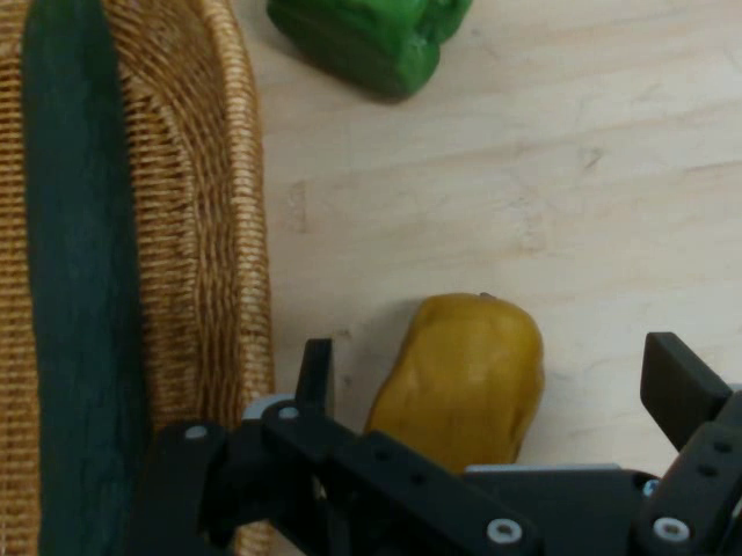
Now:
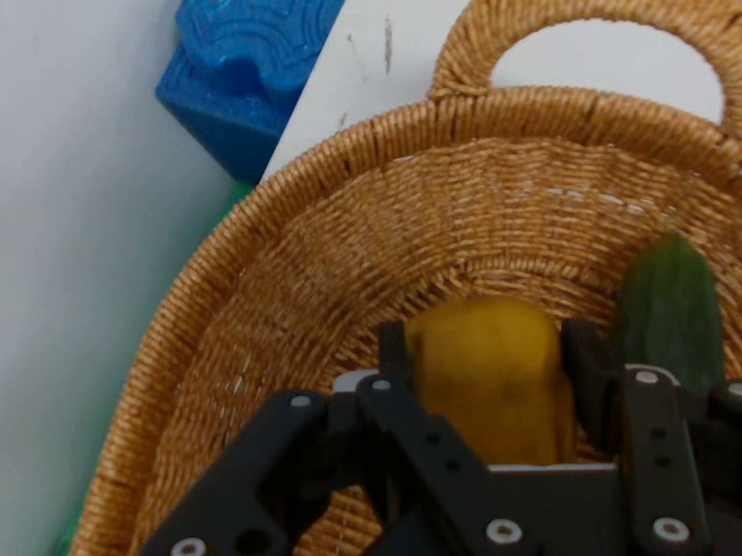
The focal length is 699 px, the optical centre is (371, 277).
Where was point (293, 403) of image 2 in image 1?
on the gripper
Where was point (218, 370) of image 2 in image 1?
out of view
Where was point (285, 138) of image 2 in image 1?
out of view
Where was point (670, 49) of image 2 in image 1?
out of view
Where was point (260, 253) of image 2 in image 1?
out of view
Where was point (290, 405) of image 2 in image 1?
on the gripper
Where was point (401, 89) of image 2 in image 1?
out of view
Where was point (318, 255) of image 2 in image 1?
out of view
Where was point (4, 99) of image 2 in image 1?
out of view
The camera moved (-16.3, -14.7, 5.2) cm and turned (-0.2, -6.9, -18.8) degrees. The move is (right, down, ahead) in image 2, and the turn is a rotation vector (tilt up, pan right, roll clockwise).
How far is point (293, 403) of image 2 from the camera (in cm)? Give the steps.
In image 1: it moves with the camera, so can't triangulate
Estimated depth ≈ 14.2 cm
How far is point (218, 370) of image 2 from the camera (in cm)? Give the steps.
In image 1: out of view, so can't triangulate
Estimated depth ≈ 26.9 cm
